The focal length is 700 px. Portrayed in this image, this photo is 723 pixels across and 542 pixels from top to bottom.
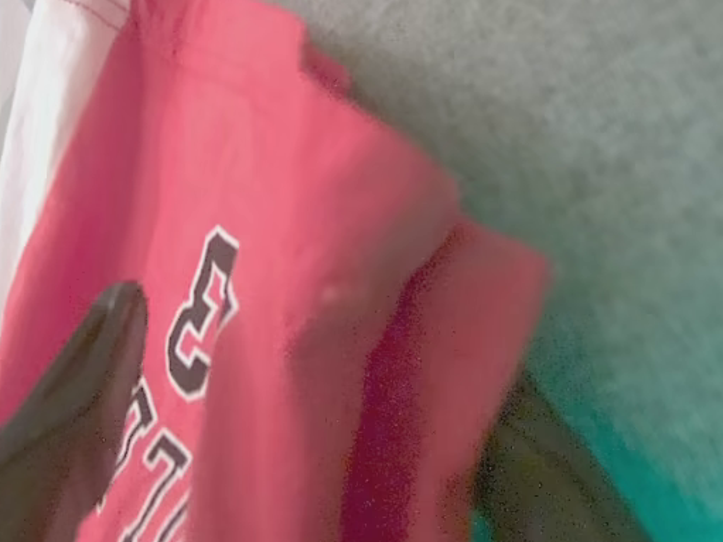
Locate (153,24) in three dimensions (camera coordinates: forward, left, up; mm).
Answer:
(145, 45, 54)

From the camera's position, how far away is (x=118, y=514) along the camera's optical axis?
0.424 feet

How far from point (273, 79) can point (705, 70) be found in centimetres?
6.6

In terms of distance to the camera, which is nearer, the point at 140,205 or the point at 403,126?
the point at 403,126

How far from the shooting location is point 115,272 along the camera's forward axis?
5.70 inches

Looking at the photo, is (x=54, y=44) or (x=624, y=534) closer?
(x=624, y=534)

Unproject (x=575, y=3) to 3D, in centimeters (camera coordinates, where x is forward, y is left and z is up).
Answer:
(9.2, -2.7, 3.4)

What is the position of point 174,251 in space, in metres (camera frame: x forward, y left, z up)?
(0.135, 0.037, 0.004)

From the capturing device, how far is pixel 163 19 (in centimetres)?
14.5

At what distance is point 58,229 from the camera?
0.141 m

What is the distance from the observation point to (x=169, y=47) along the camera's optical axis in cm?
14.4

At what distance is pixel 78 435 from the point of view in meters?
0.078

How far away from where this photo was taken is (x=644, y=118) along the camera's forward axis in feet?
0.275

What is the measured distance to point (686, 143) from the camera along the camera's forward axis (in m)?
0.080

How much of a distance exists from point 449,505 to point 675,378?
0.029 metres

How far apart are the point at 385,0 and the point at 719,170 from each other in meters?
0.063

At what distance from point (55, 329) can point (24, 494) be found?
8.1 cm

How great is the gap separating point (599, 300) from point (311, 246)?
34mm

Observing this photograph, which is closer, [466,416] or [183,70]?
[466,416]

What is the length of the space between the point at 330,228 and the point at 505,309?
2.3 centimetres

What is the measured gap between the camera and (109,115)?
5.67 inches

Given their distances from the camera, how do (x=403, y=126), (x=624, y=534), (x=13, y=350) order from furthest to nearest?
(x=13, y=350) → (x=403, y=126) → (x=624, y=534)

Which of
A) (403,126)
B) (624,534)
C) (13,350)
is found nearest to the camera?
(624,534)
